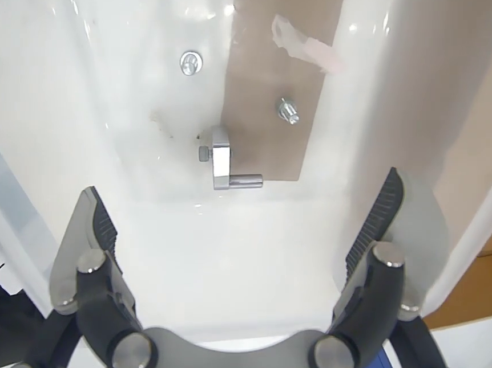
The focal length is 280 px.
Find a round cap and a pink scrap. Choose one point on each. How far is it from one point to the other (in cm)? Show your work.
Round cap: pixel (191, 64), depth ≈ 15.8 cm
Pink scrap: pixel (305, 46), depth ≈ 15.9 cm
Difference in the image plane ≈ 6.7 cm
Depth difference = 15.9 − 15.8 = 0.1 cm
Total distance = √(difference in the image plane² + depth difference²) = √(6.7² + 0.1²) = 6.7 cm
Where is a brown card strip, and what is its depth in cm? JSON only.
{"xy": [267, 71], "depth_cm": 16.5}
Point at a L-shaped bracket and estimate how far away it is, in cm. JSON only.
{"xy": [222, 164], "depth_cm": 16.7}
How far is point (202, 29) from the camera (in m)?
0.149
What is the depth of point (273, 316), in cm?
32.2
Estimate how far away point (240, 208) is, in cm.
22.3
